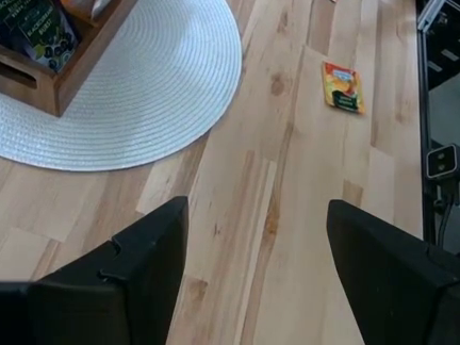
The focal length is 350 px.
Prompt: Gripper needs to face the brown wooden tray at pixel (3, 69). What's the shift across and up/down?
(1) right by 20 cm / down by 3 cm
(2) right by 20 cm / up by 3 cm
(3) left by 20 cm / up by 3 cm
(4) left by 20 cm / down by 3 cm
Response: 3

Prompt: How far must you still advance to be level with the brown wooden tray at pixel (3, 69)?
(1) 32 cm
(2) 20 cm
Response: 2

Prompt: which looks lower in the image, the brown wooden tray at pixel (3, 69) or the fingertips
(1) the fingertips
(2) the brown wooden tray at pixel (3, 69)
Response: 1

